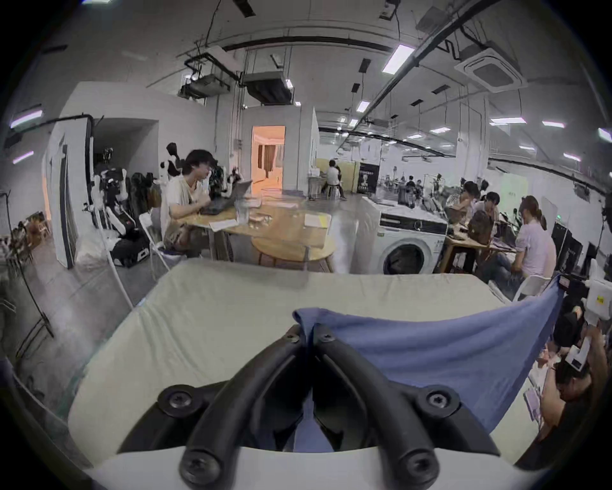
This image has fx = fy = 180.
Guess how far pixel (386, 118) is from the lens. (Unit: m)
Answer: 6.15
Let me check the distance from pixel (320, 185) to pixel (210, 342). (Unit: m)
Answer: 6.13
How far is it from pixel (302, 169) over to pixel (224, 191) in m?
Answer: 3.39
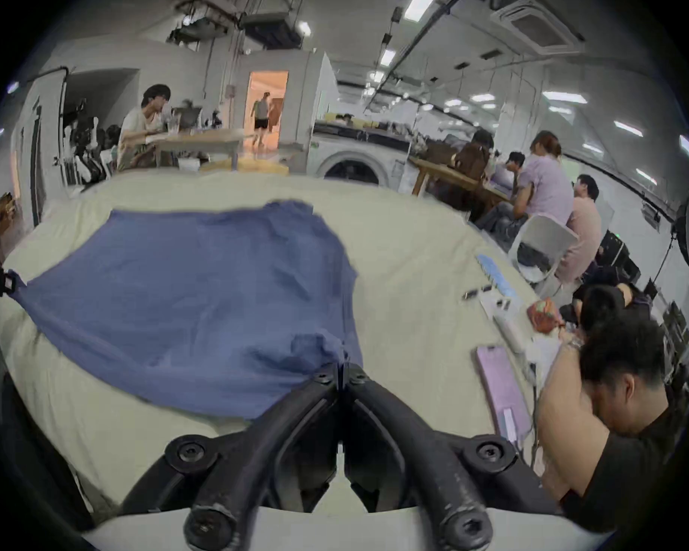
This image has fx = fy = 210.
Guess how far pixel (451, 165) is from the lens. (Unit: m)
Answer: 1.33
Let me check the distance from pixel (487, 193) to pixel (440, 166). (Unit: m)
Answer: 0.38
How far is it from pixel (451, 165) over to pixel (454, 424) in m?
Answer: 1.65
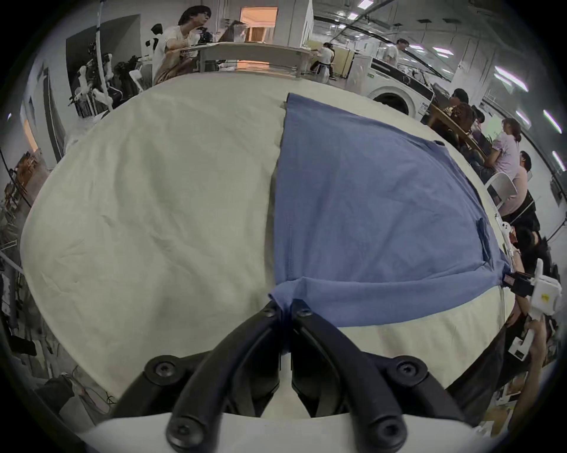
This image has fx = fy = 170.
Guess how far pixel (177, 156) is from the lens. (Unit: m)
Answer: 0.19
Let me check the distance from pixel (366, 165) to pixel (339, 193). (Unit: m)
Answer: 0.08
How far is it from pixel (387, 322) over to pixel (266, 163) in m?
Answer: 0.24
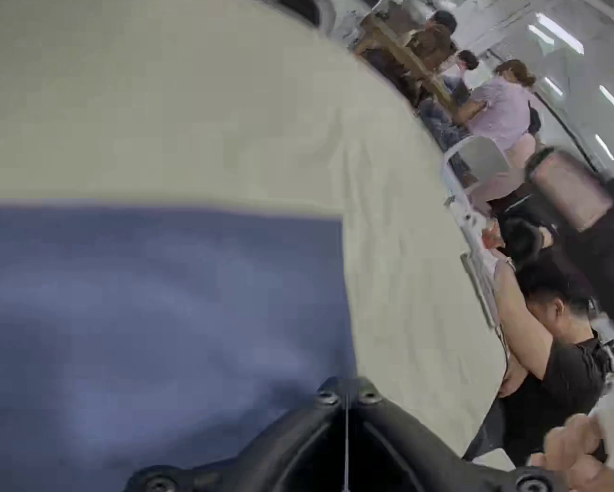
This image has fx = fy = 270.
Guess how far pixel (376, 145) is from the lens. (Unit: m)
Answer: 0.44
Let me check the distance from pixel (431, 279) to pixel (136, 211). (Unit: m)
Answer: 0.34
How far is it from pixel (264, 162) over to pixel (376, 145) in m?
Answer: 0.28
